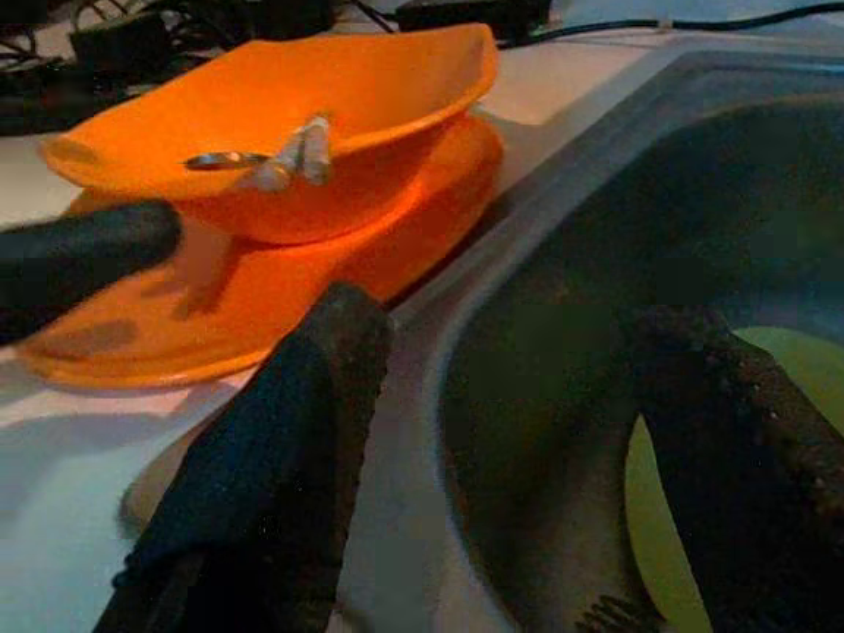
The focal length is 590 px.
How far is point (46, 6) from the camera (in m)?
0.144
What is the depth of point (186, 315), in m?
0.234
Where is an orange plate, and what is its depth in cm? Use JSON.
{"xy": [197, 318], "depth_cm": 23.1}
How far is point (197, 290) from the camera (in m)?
0.248
